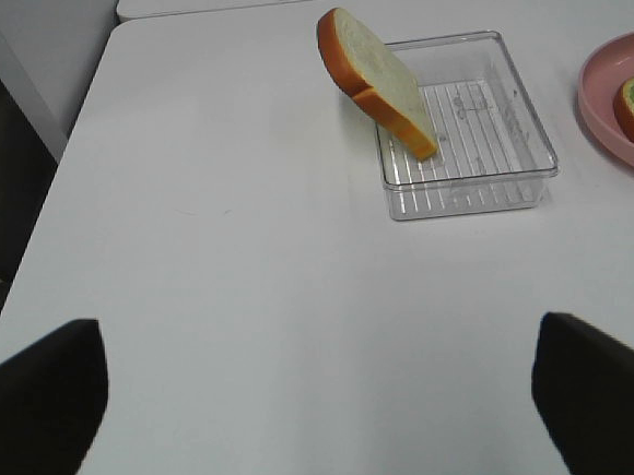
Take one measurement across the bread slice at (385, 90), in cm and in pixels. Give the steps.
Real span ≈ 14.5 cm
Opposite edges: (318, 22), (436, 141)
Span in pixels = sqrt((436 - 318)^2 + (141 - 22)^2) = 168 px
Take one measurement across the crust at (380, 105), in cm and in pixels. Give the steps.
Real span ≈ 14.5 cm
Opposite edges: (318, 22), (420, 159)
Span in pixels = sqrt((420 - 318)^2 + (159 - 22)^2) = 171 px
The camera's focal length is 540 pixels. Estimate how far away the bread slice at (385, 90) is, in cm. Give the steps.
Depth = focal length * real span / span in pixels = 540 * 14.5 / 168 = 46.6 cm
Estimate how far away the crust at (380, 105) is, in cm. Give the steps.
Depth = focal length * real span / span in pixels = 540 * 14.5 / 171 = 45.8 cm
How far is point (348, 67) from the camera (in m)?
0.417
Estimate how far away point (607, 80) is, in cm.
52.2
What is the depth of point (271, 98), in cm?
56.8
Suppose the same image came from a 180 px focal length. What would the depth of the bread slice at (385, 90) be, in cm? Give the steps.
Depth = focal length * real span / span in pixels = 180 * 14.5 / 168 = 15.5 cm
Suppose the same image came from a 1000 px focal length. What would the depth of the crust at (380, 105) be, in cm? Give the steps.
Depth = focal length * real span / span in pixels = 1000 * 14.5 / 171 = 84.8 cm
